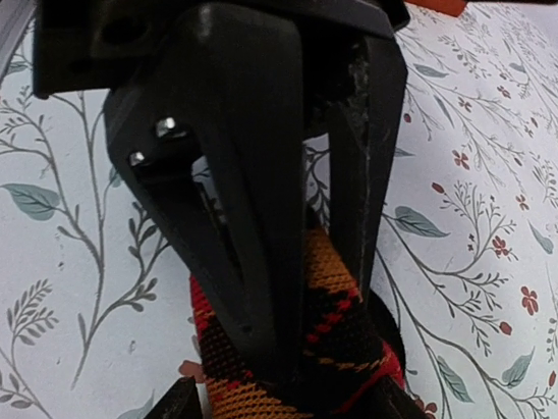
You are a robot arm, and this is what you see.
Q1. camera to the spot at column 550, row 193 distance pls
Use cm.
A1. approx. 20.6cm

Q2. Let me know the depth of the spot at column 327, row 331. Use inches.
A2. approx. 2.8in

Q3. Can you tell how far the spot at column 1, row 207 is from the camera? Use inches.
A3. approx. 4.6in

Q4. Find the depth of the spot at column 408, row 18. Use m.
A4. approx. 0.094m

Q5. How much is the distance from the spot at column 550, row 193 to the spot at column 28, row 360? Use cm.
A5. approx. 32.1cm

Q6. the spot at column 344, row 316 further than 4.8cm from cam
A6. yes

